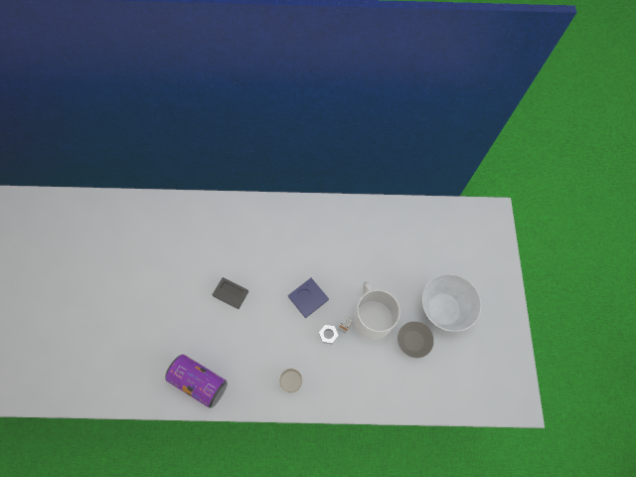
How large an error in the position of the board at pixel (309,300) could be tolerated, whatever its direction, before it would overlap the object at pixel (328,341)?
About 0.043 m
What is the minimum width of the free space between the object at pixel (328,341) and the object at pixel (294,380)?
About 0.086 m
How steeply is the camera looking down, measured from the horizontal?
About 68°
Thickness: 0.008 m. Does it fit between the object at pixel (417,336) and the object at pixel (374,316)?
Yes
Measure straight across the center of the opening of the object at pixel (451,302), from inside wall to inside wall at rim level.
About 0.130 m
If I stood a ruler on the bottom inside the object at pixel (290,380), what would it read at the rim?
About 0.022 m
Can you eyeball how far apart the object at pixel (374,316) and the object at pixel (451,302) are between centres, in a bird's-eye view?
About 0.172 m
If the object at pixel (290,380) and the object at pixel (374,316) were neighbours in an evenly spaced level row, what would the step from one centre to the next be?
About 0.238 m
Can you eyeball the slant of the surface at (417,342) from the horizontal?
About 1°
